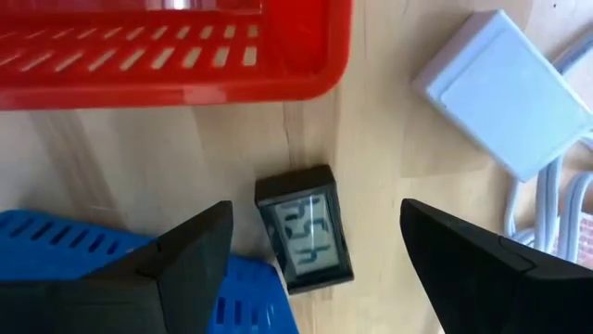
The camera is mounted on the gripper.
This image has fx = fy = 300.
The way the red basket at x=99, y=52 must go, vertically in the frame, to land at the small clock at x=297, y=204 is down.
toward the small clock at x=297, y=204, the camera-relative depth direction for the red basket at x=99, y=52: farther
In the frame, the small clock at x=297, y=204 relative to the red basket at x=99, y=52 is on the right.
